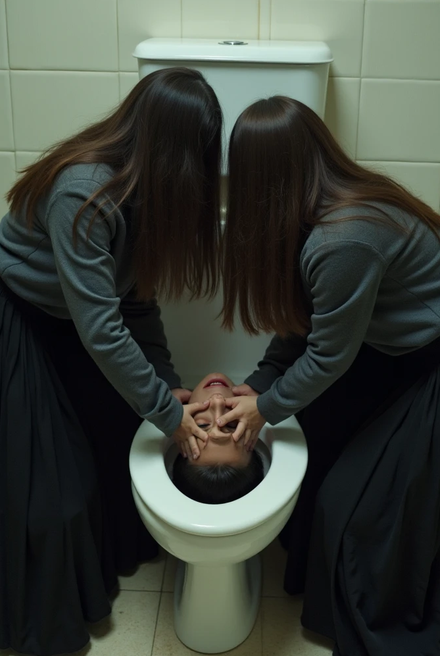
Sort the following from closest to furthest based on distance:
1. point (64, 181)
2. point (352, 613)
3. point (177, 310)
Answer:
point (64, 181)
point (352, 613)
point (177, 310)

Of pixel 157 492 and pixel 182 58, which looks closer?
pixel 157 492

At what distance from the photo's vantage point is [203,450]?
3.75 ft

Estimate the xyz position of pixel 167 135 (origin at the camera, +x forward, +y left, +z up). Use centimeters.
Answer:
(96, 8, 28)

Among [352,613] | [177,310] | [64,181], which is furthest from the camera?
[177,310]

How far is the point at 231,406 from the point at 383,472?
11.2 inches

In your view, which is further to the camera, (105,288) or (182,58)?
(182,58)

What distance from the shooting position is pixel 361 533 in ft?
3.84

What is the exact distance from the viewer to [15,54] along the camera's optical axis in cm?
147

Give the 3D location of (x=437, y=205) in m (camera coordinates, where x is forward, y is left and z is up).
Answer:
(1.55, -0.50, 0.28)

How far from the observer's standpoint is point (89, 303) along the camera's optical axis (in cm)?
101

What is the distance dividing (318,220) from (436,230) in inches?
8.3

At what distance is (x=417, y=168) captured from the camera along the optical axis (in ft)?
4.96

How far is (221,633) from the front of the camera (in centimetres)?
125

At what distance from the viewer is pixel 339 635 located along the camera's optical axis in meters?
1.19

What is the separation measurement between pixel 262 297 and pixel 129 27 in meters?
0.74

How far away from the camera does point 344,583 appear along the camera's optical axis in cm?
118

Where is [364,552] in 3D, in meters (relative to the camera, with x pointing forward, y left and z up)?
(1.19, -0.25, -0.39)

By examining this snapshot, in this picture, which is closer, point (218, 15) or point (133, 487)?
point (133, 487)

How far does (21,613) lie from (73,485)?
0.24 m

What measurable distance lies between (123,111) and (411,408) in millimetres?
675

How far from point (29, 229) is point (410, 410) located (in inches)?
27.5

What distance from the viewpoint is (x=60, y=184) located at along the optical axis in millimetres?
993
